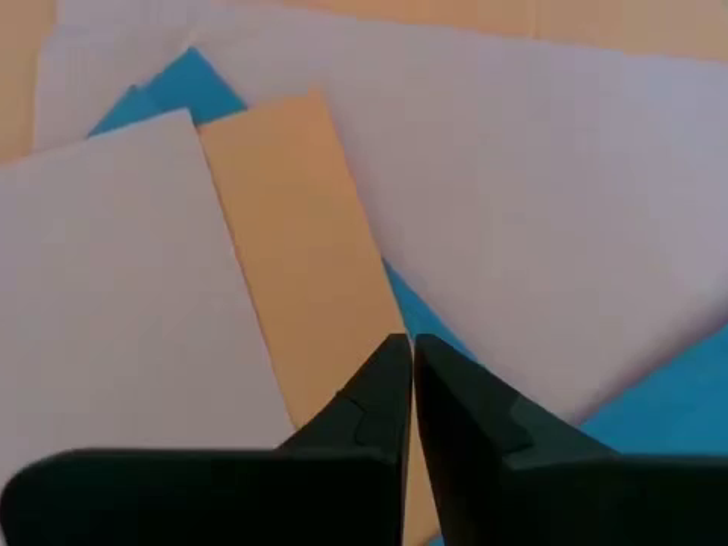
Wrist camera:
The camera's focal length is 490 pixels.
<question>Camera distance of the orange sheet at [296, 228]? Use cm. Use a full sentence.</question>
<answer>The camera sees the orange sheet at [296, 228] at a depth of 15.6 centimeters.</answer>
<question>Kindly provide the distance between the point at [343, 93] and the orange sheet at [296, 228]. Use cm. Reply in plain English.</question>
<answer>Straight-line distance, the point at [343, 93] to the orange sheet at [296, 228]: 4.8 centimeters.</answer>
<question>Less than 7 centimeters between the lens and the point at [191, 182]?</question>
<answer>no</answer>
